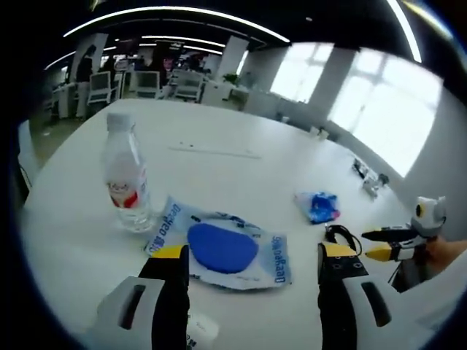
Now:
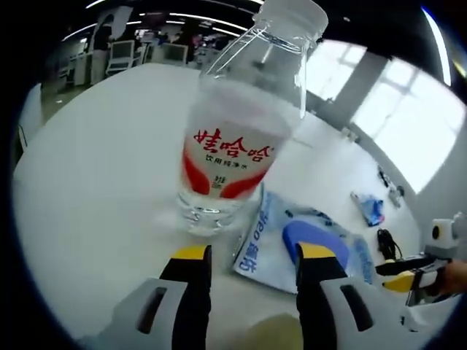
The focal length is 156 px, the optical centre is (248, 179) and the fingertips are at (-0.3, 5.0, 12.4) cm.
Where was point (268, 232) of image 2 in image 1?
[174, 232]
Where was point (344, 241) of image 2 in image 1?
[257, 240]
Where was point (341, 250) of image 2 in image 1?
[249, 249]
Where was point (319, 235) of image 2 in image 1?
[226, 235]
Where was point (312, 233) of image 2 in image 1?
[218, 234]
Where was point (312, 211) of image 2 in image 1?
[221, 216]
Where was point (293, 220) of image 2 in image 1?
[199, 223]
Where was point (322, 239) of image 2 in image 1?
[229, 239]
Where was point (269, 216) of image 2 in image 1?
[175, 221]
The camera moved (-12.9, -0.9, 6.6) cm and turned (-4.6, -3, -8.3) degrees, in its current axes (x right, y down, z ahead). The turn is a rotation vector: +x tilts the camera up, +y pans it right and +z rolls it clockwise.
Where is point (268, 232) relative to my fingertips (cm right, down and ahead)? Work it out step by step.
In image 1: (174, 232)
Lens distortion: too large to triangulate
Depth by eye ≈ 14.9 cm
Right of the camera ≈ 2.0 cm
Down from the camera ≈ 5.3 cm
Offset = (right, down, depth) − fingertips = (2.0, 5.3, 14.9) − (-0.3, 5.0, 12.4) = (2.3, 0.3, 2.5) cm
Would the fingertips close on that exact spot? no
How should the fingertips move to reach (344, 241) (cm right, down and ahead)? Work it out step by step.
In image 1: (257, 240)
Lens distortion: too large to triangulate
Depth by eye ≈ 18.9 cm
Right of the camera ≈ 14.5 cm
Down from the camera ≈ 9.4 cm
Offset = (right, down, depth) − fingertips = (14.5, 9.4, 18.9) − (-0.3, 5.0, 12.4) = (14.8, 4.4, 6.5) cm
Would the fingertips close on that exact spot? no
